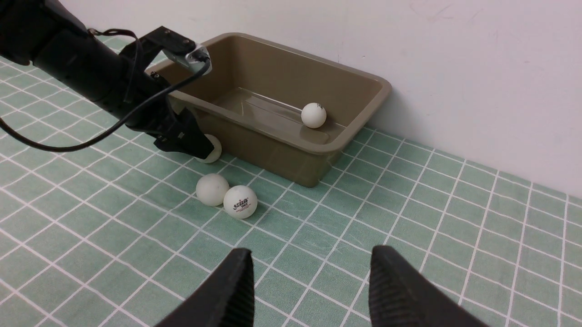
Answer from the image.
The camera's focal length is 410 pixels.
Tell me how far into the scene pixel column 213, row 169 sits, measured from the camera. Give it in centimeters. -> 57.0 centimeters
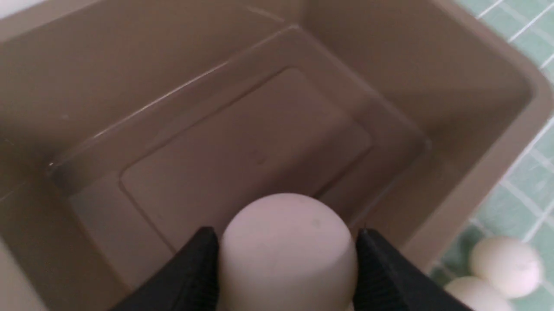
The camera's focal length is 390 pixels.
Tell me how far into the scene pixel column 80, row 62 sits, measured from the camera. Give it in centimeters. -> 22.9 centimeters
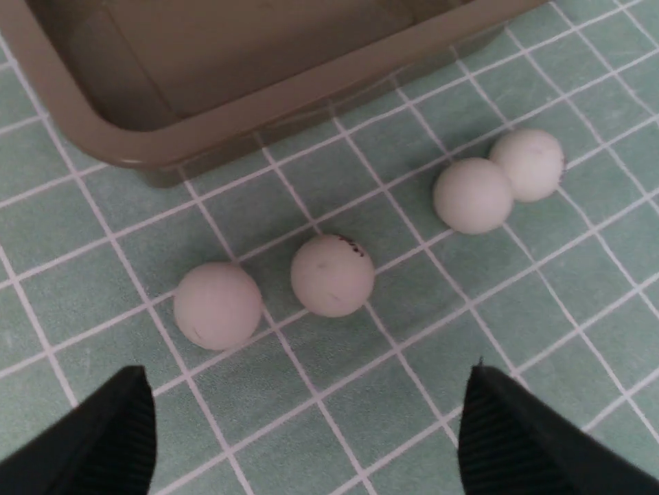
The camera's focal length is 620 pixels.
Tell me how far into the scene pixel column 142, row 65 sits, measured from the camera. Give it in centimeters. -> 30.2 centimeters
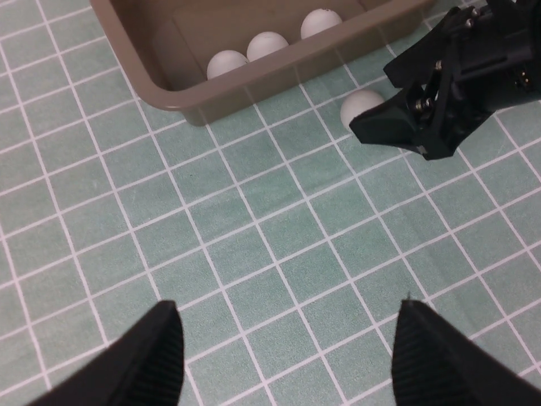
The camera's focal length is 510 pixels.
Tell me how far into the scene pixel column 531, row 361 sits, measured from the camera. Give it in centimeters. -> 38.3 centimeters
